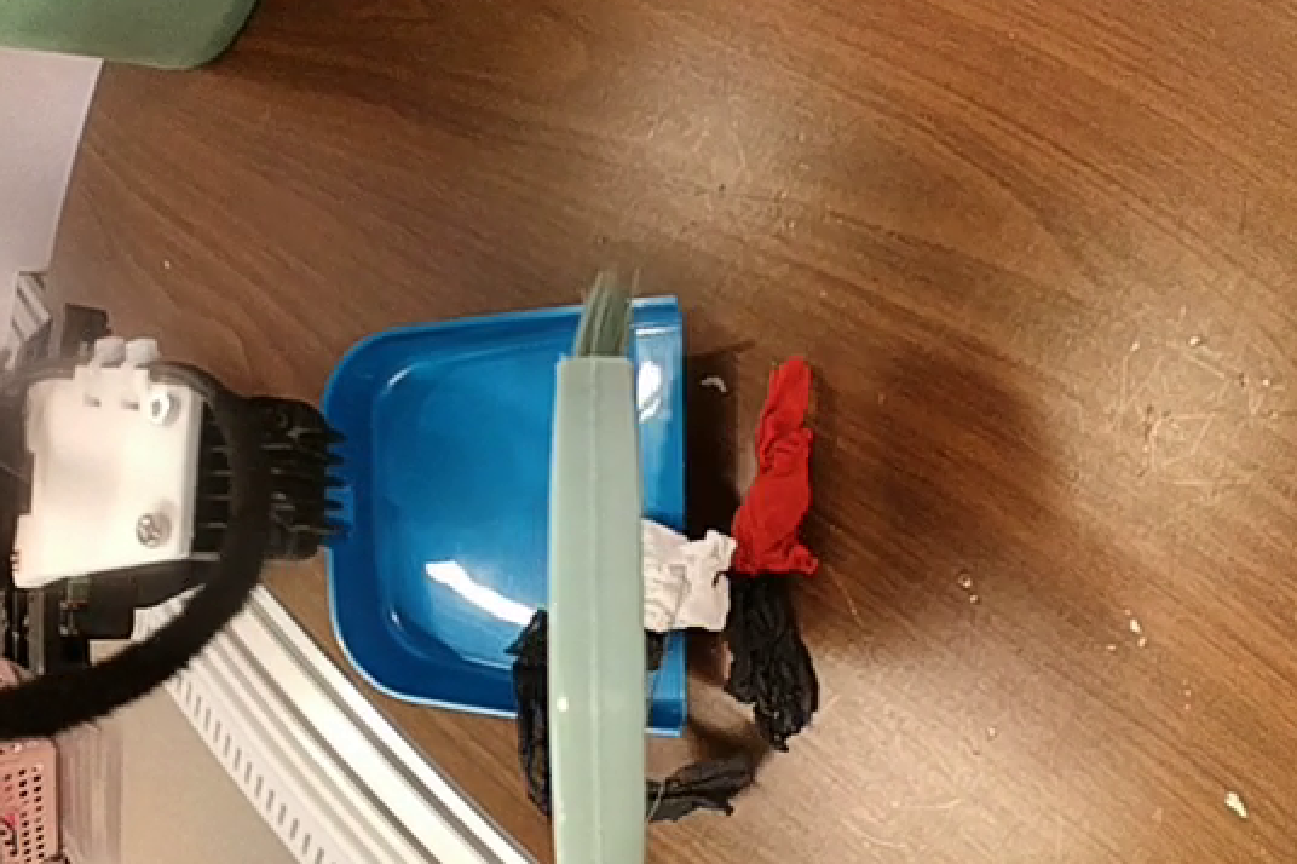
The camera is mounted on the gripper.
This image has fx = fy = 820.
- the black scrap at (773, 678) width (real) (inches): 0.9
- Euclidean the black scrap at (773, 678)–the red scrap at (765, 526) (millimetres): 44
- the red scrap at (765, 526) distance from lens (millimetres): 223
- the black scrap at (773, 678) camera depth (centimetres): 23.0
